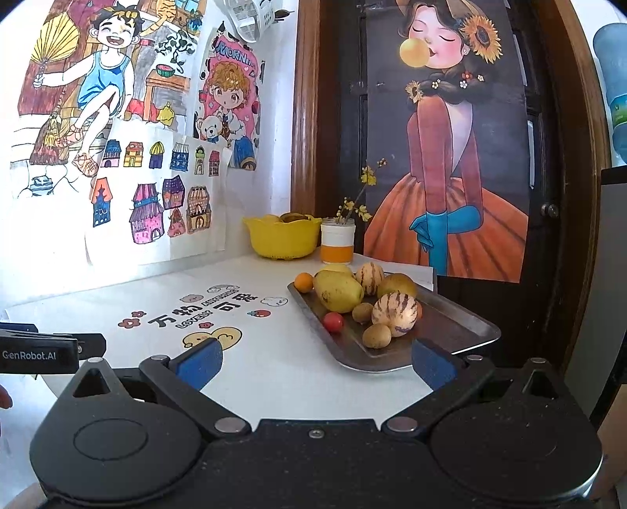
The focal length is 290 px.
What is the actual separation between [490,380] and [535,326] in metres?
1.134

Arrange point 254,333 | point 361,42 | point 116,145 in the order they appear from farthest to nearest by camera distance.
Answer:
point 361,42
point 116,145
point 254,333

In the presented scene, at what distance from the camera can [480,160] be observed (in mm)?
834

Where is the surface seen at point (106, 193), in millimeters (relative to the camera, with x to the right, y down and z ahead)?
(-350, -129, 382)

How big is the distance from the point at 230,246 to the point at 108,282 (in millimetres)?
351

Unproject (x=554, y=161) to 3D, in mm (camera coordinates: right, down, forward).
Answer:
(851, -392, 733)

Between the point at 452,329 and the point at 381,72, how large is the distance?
0.964m

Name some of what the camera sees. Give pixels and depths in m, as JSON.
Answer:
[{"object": "yellow bowl", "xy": [282, 239], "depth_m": 0.681}, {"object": "metal tray", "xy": [463, 325], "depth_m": 0.332}]

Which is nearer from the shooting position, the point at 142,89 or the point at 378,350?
the point at 378,350

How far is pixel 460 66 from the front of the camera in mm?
769

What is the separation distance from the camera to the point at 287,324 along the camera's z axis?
357 mm

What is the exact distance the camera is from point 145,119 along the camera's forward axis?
42.3cm

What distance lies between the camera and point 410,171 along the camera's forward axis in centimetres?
92.3

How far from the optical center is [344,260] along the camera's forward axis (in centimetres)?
69.3

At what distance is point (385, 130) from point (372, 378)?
2.983ft

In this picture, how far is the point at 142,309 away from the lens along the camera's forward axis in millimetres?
363

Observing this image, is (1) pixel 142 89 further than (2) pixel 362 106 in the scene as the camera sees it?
No

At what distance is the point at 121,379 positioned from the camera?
0.071 m
